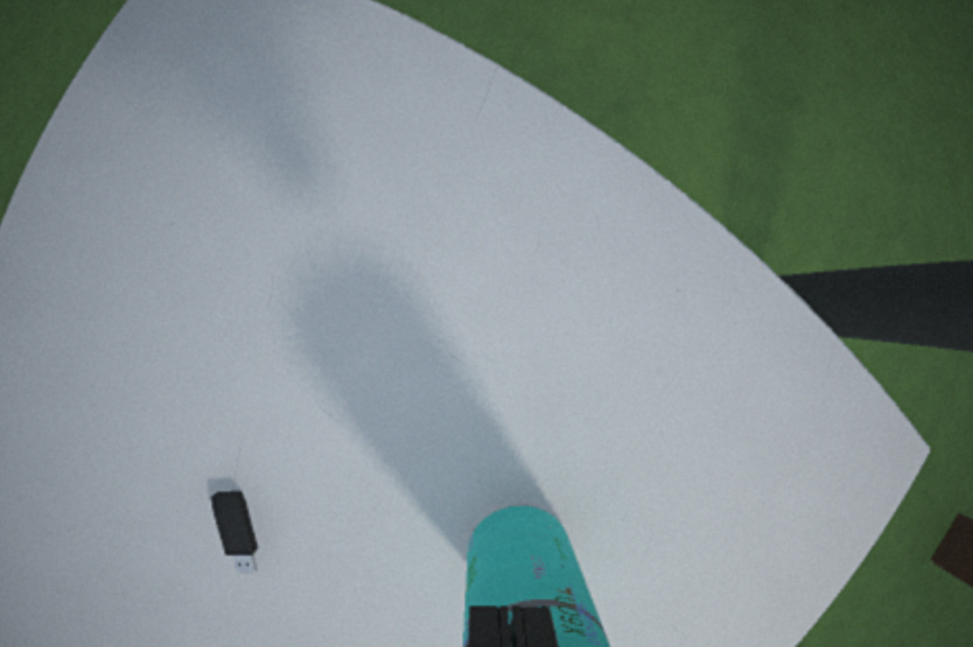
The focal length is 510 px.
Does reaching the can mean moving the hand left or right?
right
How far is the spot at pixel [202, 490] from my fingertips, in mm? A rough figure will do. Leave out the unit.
215
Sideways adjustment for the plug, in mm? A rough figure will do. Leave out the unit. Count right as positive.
-138
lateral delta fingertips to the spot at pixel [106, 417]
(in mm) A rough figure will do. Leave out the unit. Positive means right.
-229
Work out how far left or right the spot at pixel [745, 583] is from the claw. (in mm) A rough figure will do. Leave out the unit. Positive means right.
+154
